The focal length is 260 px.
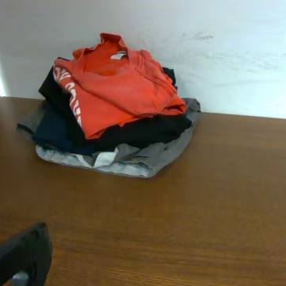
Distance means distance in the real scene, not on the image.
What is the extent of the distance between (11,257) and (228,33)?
0.559m

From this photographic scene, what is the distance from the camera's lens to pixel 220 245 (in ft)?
0.936

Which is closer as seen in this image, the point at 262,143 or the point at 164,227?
the point at 164,227

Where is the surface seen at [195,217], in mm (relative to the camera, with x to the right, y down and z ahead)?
(69, 96, 327)

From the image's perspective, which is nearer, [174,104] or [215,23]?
[174,104]

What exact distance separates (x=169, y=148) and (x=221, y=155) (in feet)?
0.316

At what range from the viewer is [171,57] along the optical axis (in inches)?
22.79

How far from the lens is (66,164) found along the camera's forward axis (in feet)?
1.462

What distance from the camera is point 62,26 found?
61.4cm

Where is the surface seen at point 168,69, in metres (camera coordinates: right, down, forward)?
(0.059, -0.163, 0.571)

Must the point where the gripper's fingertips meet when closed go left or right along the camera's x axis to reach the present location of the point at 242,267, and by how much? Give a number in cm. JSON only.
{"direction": "right", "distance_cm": 9.4}

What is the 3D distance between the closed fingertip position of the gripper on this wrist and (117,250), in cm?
21.9

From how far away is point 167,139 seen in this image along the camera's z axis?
43.3cm

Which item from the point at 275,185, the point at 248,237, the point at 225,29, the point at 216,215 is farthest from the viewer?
the point at 225,29

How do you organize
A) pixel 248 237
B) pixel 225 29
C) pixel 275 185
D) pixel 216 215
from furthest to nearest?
1. pixel 225 29
2. pixel 275 185
3. pixel 216 215
4. pixel 248 237

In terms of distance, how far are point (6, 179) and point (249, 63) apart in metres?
0.508

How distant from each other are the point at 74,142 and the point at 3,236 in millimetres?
166

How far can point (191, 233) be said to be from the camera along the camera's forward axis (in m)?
0.304

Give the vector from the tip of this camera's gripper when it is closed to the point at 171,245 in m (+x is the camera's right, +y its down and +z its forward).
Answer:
(0.021, 0.083, 0.198)

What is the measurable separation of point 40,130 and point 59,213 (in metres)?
0.159

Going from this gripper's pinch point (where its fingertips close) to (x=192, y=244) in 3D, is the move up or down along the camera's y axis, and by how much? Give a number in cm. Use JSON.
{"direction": "down", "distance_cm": 8.3}

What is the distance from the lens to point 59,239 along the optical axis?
1.024 feet

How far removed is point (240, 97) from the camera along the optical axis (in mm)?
577

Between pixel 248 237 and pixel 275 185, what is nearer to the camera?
pixel 248 237

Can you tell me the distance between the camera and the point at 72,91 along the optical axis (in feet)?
1.410

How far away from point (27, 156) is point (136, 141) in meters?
0.199

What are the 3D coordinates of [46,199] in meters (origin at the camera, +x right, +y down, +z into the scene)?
(-0.130, 0.078, 0.373)
